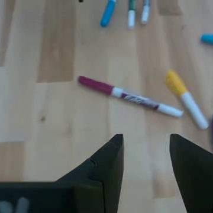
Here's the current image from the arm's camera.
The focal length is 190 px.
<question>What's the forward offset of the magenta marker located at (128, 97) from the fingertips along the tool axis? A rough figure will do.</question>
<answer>Approx. 0.13 m</answer>
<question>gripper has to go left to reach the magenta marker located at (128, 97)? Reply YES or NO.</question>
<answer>YES</answer>
